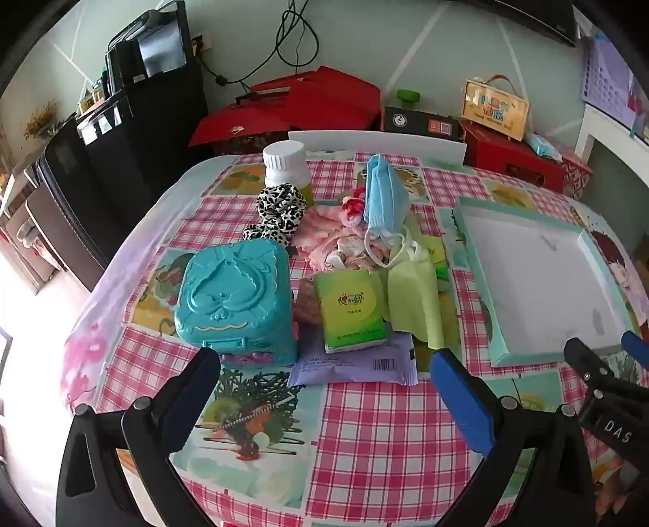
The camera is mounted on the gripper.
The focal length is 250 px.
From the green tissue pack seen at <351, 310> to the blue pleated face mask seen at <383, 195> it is 11.7 cm.
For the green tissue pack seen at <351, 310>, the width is 4.9 cm.
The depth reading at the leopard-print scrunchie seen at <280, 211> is 27.4 cm.
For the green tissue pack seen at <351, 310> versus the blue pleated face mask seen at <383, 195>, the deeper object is the blue pleated face mask.
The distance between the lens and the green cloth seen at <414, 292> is 20.9 cm.
